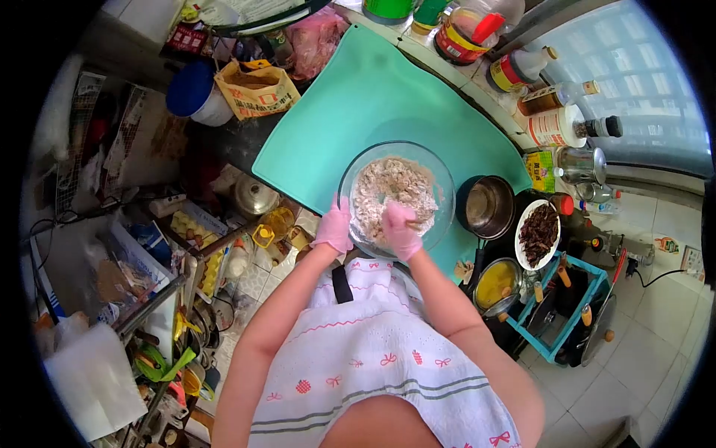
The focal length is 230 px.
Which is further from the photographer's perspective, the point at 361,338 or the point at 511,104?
the point at 511,104

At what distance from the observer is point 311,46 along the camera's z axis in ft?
1.27

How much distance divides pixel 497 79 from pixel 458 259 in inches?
20.58

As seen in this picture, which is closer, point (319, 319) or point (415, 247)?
point (319, 319)

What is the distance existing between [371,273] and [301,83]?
1.677 feet

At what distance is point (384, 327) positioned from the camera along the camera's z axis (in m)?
0.27

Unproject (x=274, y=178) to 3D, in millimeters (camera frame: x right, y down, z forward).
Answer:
(-254, -143, 551)

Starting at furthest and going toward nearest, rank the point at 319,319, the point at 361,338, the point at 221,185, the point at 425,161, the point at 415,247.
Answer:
the point at 221,185 > the point at 425,161 > the point at 415,247 > the point at 319,319 > the point at 361,338

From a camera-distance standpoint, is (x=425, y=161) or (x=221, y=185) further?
(x=221, y=185)

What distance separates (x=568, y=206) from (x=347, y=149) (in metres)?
0.73

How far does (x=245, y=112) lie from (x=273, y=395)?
1.984 ft

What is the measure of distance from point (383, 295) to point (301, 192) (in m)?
0.34

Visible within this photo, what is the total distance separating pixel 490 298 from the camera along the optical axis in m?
0.68

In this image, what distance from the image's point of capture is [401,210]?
426 mm

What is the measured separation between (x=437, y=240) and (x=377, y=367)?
1.253 ft

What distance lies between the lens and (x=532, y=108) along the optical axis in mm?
432

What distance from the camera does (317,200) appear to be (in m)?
0.60

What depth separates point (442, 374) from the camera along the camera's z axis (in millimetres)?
214

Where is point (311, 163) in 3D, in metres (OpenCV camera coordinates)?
(-0.156, -0.181, 0.565)

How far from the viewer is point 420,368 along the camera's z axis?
0.22m

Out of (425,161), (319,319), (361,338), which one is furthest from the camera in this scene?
(425,161)

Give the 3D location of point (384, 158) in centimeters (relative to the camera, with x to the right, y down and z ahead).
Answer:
(3.1, -17.9, 53.1)

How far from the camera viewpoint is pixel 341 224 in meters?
0.45
